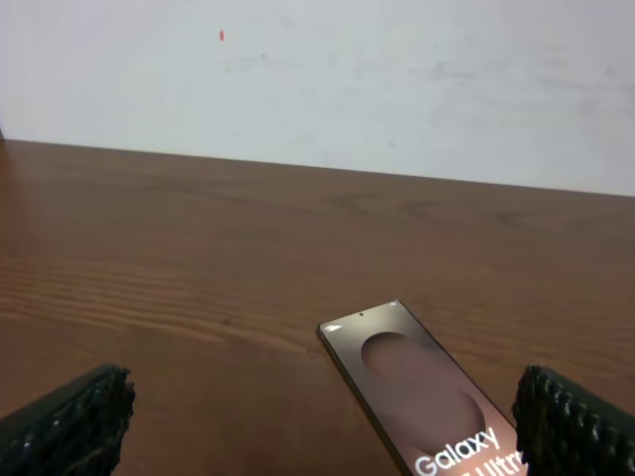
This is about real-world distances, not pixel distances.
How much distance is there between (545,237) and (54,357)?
19.23 inches

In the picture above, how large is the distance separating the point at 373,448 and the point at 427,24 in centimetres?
47.4

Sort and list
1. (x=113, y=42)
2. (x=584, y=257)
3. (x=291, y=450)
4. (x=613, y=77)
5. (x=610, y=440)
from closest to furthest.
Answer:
1. (x=610, y=440)
2. (x=291, y=450)
3. (x=584, y=257)
4. (x=613, y=77)
5. (x=113, y=42)

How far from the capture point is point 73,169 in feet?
1.901

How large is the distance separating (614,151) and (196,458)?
0.618 metres

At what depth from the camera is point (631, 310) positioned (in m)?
0.379

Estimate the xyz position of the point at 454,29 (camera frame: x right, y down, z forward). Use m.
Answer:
(0.166, -0.253, 0.514)

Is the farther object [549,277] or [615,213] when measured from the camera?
[615,213]

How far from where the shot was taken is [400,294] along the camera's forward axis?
0.386m

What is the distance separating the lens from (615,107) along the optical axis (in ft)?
1.764

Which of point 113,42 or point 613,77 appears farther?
point 113,42

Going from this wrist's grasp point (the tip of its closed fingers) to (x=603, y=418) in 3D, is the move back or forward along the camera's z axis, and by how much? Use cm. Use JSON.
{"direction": "back", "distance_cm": 2.3}

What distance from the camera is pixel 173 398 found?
0.929 feet

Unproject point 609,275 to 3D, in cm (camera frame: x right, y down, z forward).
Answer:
(29.5, 3.8, 42.4)

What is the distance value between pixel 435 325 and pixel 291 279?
5.28 inches

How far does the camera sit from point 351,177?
0.600m

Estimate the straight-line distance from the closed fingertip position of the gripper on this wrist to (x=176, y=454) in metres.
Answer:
0.200

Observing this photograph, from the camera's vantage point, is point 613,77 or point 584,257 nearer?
point 584,257

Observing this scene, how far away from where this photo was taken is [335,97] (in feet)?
1.875

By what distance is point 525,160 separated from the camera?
0.586 meters

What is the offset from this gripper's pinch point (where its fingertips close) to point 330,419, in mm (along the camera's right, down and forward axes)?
(7, 83, 179)

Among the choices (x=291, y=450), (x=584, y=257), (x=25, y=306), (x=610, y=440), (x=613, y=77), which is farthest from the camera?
(x=613, y=77)

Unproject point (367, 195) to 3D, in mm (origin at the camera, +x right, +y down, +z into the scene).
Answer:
(65, -56, 557)

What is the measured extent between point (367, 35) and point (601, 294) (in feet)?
1.281

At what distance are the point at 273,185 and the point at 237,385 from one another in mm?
322

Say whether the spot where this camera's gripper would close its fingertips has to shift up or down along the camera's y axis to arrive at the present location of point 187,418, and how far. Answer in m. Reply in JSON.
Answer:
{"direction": "down", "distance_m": 0.080}

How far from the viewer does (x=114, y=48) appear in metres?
0.573
